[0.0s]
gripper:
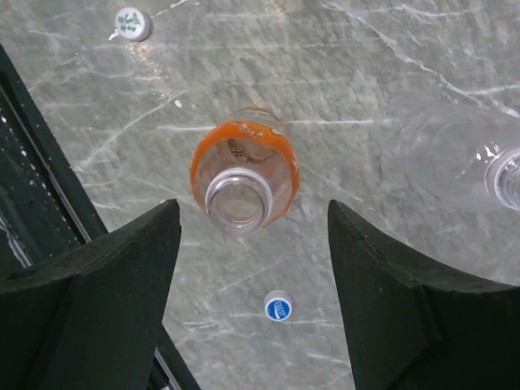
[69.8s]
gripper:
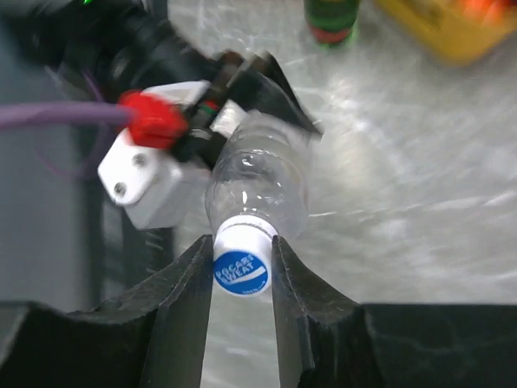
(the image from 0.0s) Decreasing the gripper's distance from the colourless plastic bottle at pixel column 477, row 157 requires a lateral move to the right.
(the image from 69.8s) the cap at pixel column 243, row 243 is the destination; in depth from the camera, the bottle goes closer
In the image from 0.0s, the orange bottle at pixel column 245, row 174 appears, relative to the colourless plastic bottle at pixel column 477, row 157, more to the left.
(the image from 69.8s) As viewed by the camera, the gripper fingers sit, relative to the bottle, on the left.
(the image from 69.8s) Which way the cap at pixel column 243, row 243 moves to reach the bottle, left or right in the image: right.
